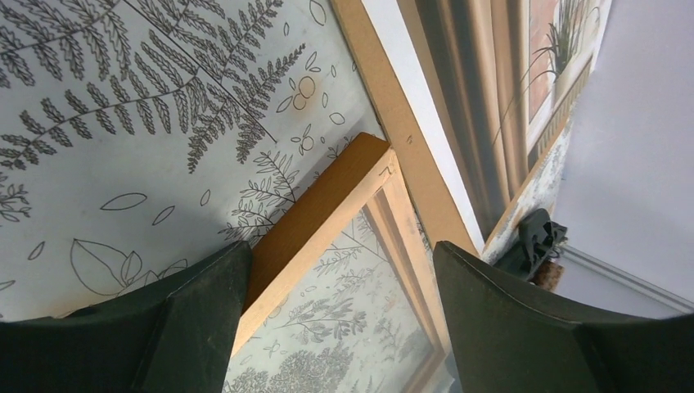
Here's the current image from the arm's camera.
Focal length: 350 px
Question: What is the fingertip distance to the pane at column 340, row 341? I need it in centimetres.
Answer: About 14.2 cm.

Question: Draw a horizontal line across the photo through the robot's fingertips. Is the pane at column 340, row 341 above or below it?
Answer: Below.

